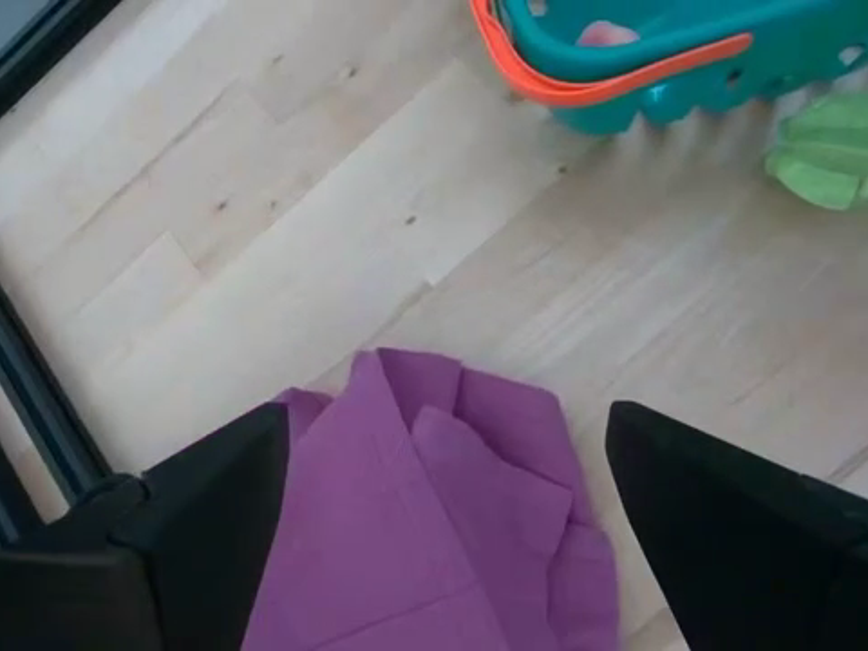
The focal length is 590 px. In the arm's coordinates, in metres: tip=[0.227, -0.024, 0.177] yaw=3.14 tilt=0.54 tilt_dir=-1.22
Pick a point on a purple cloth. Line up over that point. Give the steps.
Purple cloth: at (431, 489)
Going straight down, the gripper lands at: (497, 426)
Error right in the picture ~ -0.024 m
Error up in the picture ~ -0.024 m
Picture right, in the arm's axes = (cos(yaw), sin(yaw)) = (cos(3.14), sin(3.14)) = (-1.000, 0.002)
Picture up, in the arm's axes = (-sin(yaw), cos(yaw)) = (-0.002, -1.000)
Move = error right * picture right + error up * picture up = -0.024 * (-1.000, 0.002) + (-0.024) * (-0.002, -1.000) = (0.024, 0.024) m
New position = tip + move = (0.227, -0.024) + (0.024, 0.024) = (0.251, 0.000) m
Length of the move = sqrt(0.024**2 + 0.024**2) = 0.034 m
Lined up already (within 0.02 m)? 0.034 >= 0.02, so no
